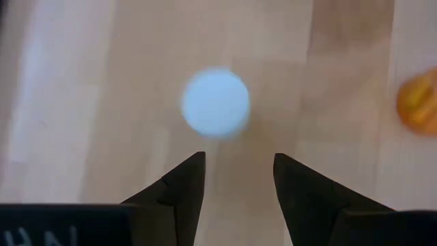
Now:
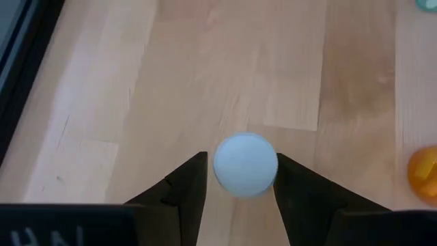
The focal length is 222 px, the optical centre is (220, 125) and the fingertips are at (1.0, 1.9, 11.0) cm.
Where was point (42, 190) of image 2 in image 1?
[25, 137]
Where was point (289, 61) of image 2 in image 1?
out of view
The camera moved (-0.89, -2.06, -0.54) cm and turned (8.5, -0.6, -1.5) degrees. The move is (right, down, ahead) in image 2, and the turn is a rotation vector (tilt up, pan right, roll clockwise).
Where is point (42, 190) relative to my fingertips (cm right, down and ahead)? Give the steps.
Match in image 1: (25, 137)
Lens distortion: small
With the camera's turn undone = (25, 137) rotated by (-8.5, 0.6, 1.5) degrees = (25, 165)
Parallax in y = 165 - 190 = -25 px
Pixels from centre = 165 - 125 = 40 px
Depth = (focal length * move down - pixels from centre * move ahead) / parallax = (222 * (-2.06) - 40 * (-0.54)) / (-25) = (-457.32 - (-21.6)) / (-25) = -435.72 / (-25) = 17.4 cm
Right of the camera: about -14.2 cm
Down from the camera: about 5.2 cm
Offset = (right, down, depth) - fingertips = (-14.2, 5.2, 17.4) - (1.0, 1.9, 11.0) = (-15.2, 3.3, 6.4) cm
Between the fingers? no
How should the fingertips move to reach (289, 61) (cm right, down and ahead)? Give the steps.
Match in image 1: out of view, so can't triangulate
Estimated depth: about 16.5 cm
Right of the camera = (x - centre x) * depth / focal length = (289 - 220) * 16.5 / 222 = 5.1 cm
Down from the camera = (y - centre y) * depth / focal length = (61 - 125) * 16.5 / 222 = -4.8 cm
Offset = (right, down, depth) - fingertips = (5.1, -4.8, 16.5) - (1.0, 1.9, 11.0) = (4.1, -6.7, 5.5) cm
Between the fingers? no
